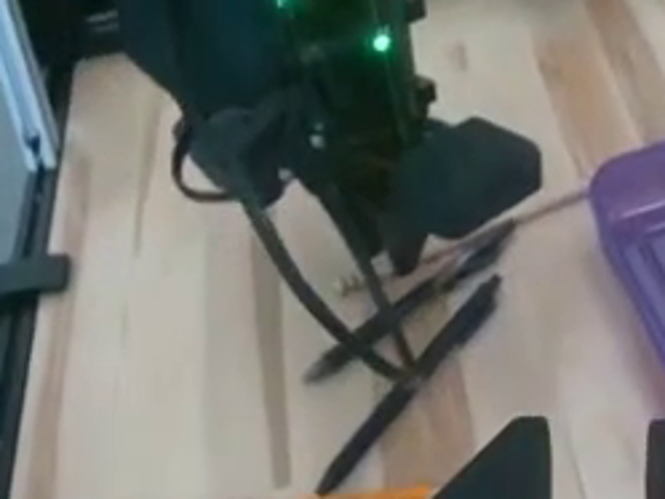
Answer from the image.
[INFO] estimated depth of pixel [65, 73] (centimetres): 68
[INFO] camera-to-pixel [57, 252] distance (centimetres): 56
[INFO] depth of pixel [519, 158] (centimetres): 37
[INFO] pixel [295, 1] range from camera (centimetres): 33
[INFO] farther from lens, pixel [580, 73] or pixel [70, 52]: pixel [70, 52]
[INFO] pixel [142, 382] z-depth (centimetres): 48
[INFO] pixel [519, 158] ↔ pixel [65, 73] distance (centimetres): 42
